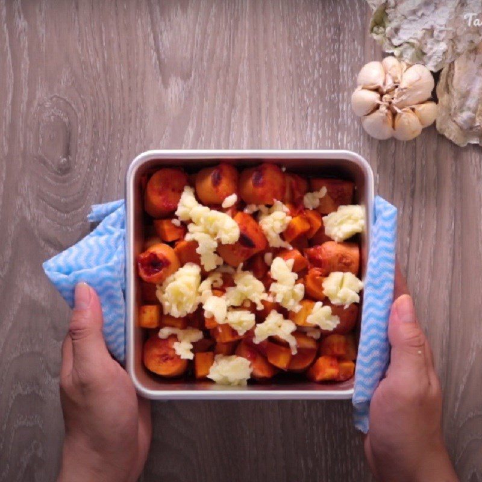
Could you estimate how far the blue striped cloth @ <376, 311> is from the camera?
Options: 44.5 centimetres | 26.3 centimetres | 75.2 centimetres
75.2 centimetres
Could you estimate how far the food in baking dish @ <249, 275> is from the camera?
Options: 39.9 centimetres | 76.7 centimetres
76.7 centimetres
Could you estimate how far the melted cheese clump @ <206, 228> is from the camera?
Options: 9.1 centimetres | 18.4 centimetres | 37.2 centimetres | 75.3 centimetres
75.3 centimetres
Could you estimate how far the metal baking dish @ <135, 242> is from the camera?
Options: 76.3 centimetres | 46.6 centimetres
76.3 centimetres
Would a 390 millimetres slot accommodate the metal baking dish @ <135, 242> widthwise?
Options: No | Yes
Yes
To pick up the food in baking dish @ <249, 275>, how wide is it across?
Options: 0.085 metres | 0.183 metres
0.183 metres
